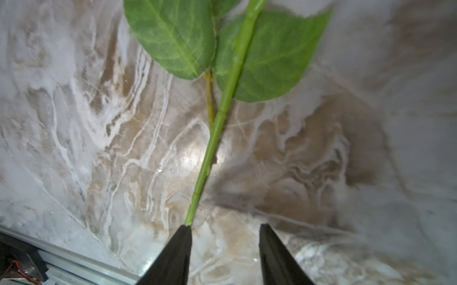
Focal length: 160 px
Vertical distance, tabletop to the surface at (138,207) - 0 millimetres
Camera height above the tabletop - 82 millimetres
